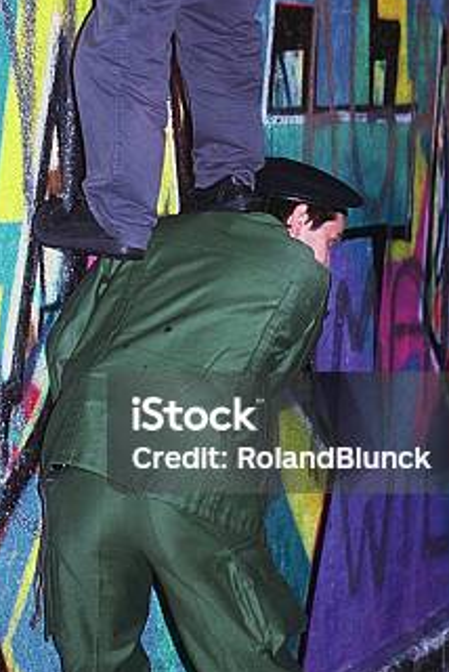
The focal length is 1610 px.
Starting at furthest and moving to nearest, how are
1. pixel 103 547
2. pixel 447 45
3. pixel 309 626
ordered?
pixel 447 45
pixel 309 626
pixel 103 547

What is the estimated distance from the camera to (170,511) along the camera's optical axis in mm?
3329

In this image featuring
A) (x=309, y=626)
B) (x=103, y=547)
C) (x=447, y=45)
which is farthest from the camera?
(x=447, y=45)

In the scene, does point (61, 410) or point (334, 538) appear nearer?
point (61, 410)

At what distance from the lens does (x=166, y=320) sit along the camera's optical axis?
338 cm

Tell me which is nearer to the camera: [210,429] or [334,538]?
[210,429]

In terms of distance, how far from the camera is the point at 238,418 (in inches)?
134

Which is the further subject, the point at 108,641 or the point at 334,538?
the point at 334,538

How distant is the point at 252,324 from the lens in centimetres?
338

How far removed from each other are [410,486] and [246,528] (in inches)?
107

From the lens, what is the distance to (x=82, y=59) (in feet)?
10.9

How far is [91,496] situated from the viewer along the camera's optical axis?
11.0ft

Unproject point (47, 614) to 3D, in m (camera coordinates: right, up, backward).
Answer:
(-0.37, -0.59, -3.45)

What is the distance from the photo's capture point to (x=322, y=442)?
17.4 feet

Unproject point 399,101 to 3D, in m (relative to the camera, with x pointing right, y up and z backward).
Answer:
(0.63, 0.83, -5.71)

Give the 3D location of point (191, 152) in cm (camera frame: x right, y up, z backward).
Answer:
(-8, 47, -409)

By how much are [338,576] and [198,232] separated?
2176mm

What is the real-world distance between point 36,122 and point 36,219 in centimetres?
22

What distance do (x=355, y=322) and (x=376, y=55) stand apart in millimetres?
923

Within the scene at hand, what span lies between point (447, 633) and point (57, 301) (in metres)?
3.00

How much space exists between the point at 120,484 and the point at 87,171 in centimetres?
69

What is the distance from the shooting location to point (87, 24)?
3374 mm

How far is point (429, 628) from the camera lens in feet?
20.1
